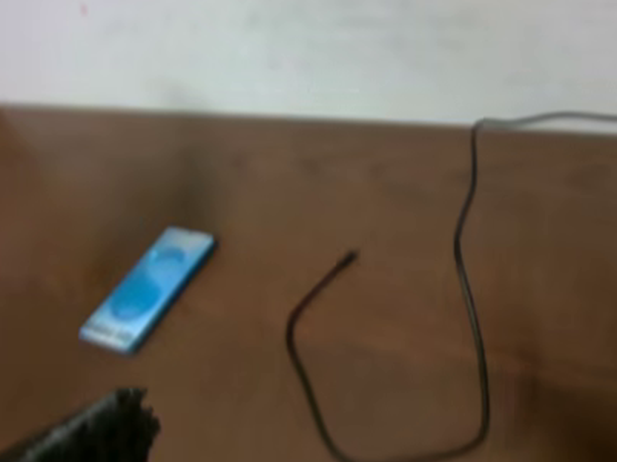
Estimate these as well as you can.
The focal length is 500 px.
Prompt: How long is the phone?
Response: 6.2 inches

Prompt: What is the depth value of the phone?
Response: 19.9 inches

